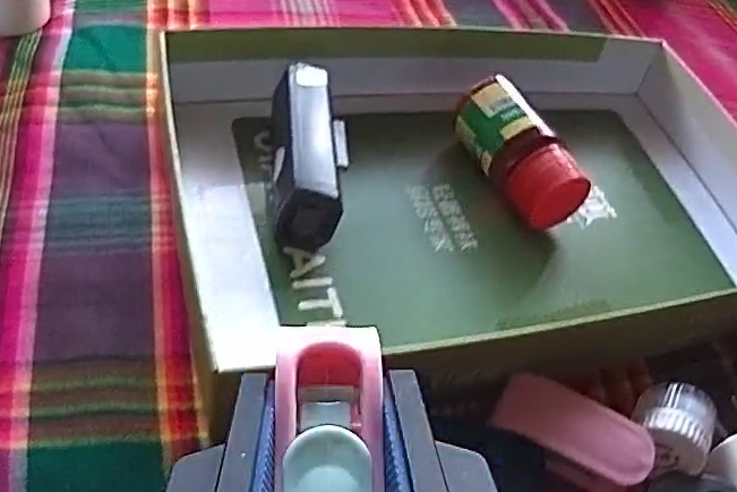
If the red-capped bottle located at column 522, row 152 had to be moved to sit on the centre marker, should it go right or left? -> left
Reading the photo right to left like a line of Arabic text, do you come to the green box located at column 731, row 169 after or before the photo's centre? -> before
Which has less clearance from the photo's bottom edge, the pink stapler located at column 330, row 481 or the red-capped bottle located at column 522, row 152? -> the pink stapler
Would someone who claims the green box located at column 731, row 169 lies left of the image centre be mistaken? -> yes
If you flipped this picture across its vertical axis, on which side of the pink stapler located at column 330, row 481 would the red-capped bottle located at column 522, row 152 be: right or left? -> left
